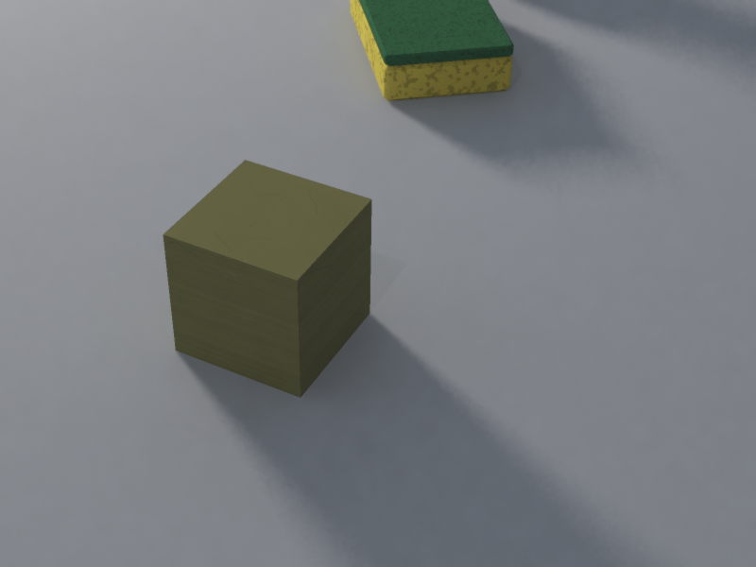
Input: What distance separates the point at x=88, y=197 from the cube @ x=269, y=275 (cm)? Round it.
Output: 16 cm
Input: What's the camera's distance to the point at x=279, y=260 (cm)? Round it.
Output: 44 cm
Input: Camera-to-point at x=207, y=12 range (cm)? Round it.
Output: 70 cm
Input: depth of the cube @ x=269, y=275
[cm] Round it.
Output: 44 cm
